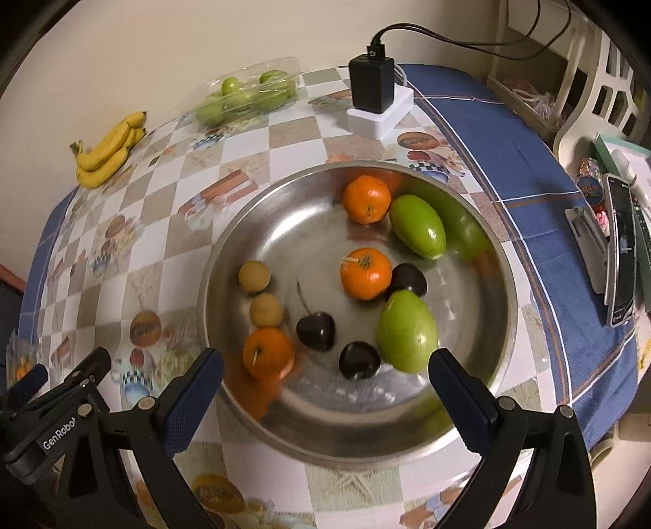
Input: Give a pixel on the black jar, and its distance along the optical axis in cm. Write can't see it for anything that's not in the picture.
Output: can't see it
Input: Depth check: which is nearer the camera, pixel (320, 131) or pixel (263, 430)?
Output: pixel (263, 430)
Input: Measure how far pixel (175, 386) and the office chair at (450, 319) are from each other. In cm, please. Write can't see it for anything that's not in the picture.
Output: can't see it
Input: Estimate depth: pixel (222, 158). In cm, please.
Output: 28
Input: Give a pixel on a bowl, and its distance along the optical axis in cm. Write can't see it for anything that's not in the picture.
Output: (228, 252), 19 centimeters
